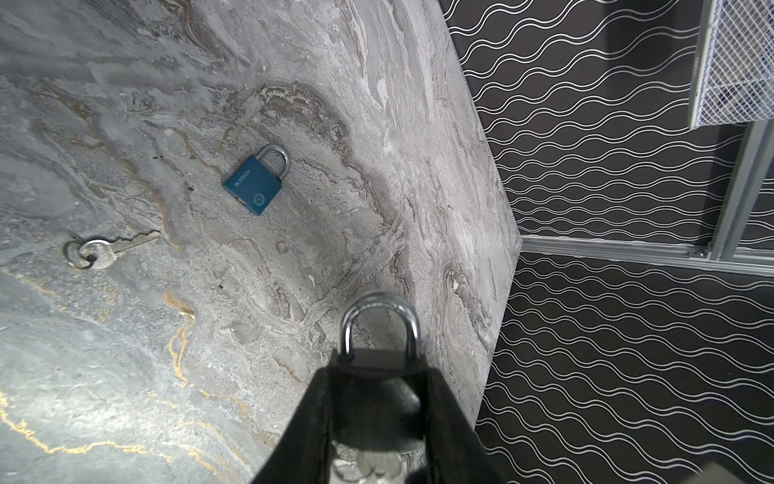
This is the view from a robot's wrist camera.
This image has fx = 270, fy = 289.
Operator: hey which is further back, the blue padlock at 254,185 or the dark padlock at 377,378
1) the dark padlock 2) the blue padlock
Robot: 2
Operator: Please give distance of the dark padlock at 377,378 from the blue padlock at 254,185.
1) 20.4 cm 2) 13.0 cm 3) 8.2 cm 4) 32.1 cm
Robot: 1
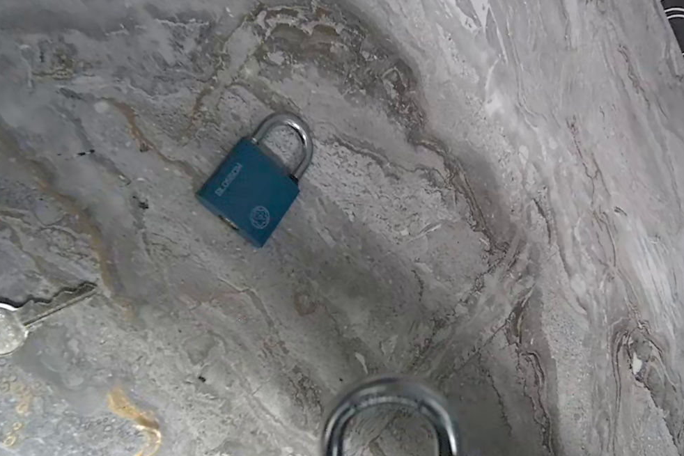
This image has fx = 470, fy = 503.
Operator: hey which is further back, the blue padlock or the silver shackle at 424,398
1) the blue padlock 2) the silver shackle
Robot: 1
Operator: Please give distance of the blue padlock at 252,189 from the silver shackle at 424,398.
1) 16.3 cm 2) 8.4 cm
Robot: 1
